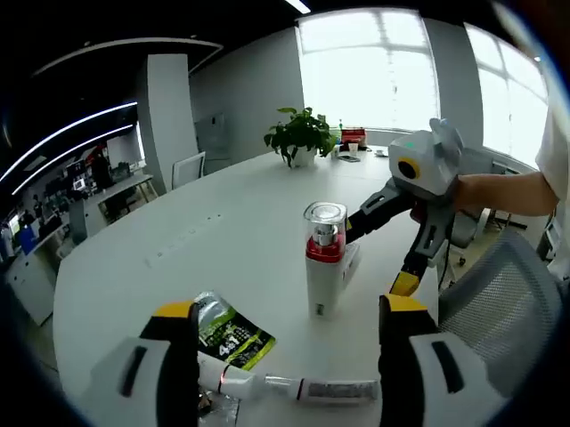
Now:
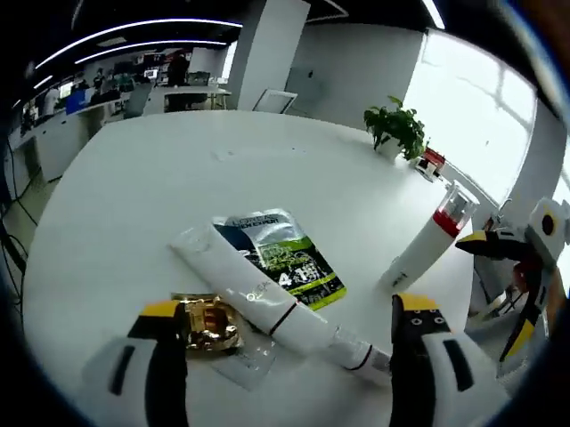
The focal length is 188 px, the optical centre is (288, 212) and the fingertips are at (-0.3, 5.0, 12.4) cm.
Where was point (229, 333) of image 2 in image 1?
[200, 398]
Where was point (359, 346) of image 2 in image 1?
[290, 384]
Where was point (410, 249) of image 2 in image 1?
[309, 284]
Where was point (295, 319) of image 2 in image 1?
[229, 380]
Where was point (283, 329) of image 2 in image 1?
[224, 388]
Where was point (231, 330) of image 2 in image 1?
[200, 396]
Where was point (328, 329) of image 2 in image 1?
[257, 380]
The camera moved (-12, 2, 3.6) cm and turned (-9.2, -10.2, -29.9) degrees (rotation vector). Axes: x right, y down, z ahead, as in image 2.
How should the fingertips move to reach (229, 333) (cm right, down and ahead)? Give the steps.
Match in image 1: (200, 398)
Lens distortion: too large to triangulate
Depth ≈ 13.0 cm
Right of the camera ≈ -5.0 cm
Down from the camera ≈ 10.2 cm
Offset = (right, down, depth) - fingertips = (-5.0, 10.2, 13.0) - (-0.3, 5.0, 12.4) = (-4.7, 5.2, 0.6) cm
Would closing now pinch that exact spot? no
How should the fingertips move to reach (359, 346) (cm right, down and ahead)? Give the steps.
Match in image 1: (290, 384)
Lens distortion: too large to triangulate
Depth ≈ 13.0 cm
Right of the camera ≈ 6.4 cm
Down from the camera ≈ 12.1 cm
Offset = (right, down, depth) - fingertips = (6.4, 12.1, 13.0) - (-0.3, 5.0, 12.4) = (6.7, 7.1, 0.6) cm
Would closing now pinch that exact spot? no
